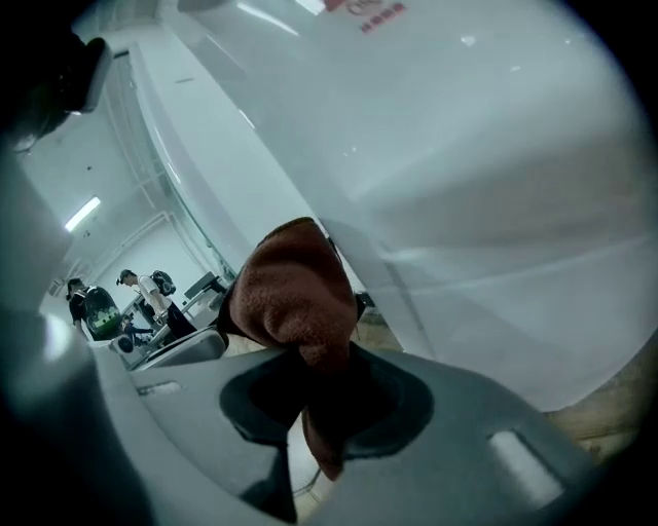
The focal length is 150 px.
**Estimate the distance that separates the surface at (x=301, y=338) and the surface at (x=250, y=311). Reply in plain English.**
My estimate is 33 mm.

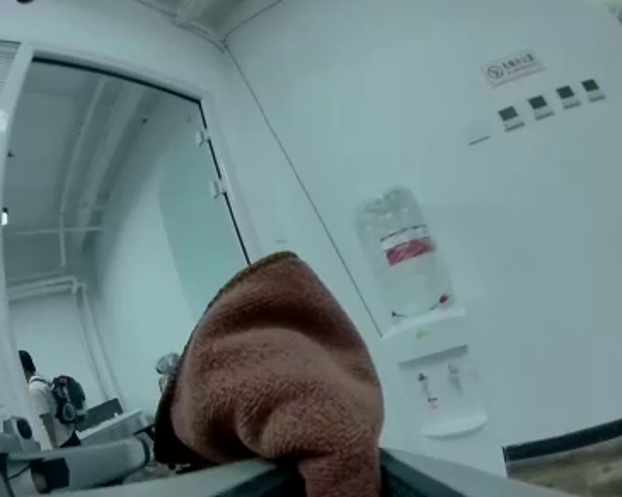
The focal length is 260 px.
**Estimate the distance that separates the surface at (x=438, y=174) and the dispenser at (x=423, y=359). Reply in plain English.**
My estimate is 704 mm.

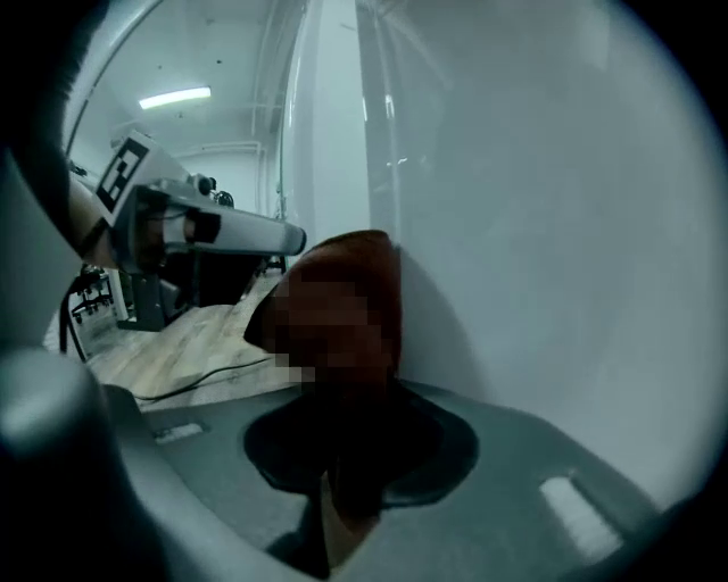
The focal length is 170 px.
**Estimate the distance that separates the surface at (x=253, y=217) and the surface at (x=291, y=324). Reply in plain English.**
My estimate is 71 mm.

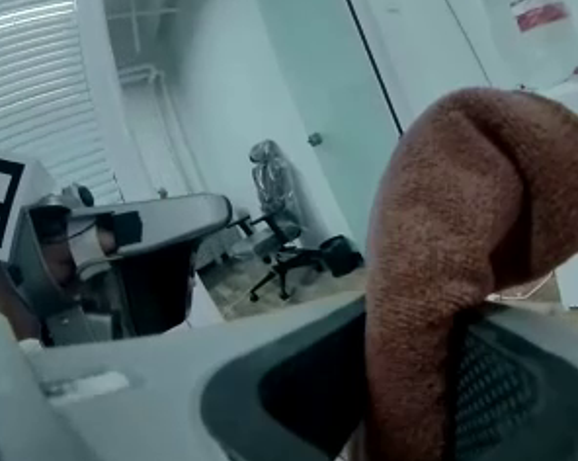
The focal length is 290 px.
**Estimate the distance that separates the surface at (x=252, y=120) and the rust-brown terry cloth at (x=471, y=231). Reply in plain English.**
My estimate is 2664 mm.

